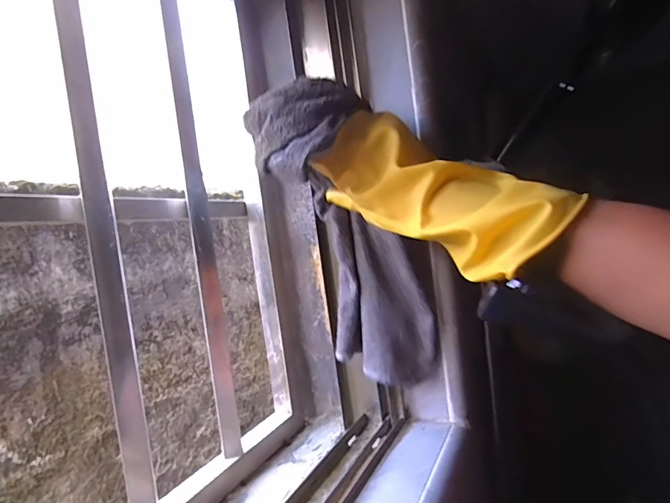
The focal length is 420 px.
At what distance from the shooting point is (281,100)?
1.160 ft

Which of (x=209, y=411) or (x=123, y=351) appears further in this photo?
(x=209, y=411)

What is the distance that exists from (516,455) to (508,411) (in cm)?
10.6

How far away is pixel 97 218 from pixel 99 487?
1.816 metres

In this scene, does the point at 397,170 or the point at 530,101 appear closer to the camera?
the point at 397,170

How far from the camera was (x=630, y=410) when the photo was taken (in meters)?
0.919

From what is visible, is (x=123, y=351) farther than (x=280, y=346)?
No

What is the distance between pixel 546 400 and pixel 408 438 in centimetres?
75.5

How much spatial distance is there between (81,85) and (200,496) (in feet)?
1.136

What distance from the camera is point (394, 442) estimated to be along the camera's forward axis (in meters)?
0.418

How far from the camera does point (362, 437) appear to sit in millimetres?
460

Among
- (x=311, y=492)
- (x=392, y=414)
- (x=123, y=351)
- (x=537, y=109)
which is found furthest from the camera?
(x=537, y=109)

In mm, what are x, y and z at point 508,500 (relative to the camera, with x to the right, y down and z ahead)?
(435, 623, 1053)

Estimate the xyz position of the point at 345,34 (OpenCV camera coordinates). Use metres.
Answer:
(0.011, -0.229, 0.444)

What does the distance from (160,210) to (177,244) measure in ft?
5.815

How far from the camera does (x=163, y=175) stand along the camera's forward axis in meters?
2.116

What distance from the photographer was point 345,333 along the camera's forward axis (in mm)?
442

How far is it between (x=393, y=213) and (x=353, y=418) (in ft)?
0.868

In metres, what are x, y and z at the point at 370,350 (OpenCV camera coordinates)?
(0.036, 0.101, 0.428)

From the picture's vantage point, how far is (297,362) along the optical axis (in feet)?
1.722

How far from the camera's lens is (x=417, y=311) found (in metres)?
0.434

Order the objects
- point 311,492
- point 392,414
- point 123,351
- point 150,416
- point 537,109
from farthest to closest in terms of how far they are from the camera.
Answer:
1. point 150,416
2. point 537,109
3. point 392,414
4. point 311,492
5. point 123,351

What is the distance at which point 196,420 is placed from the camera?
2.056 metres
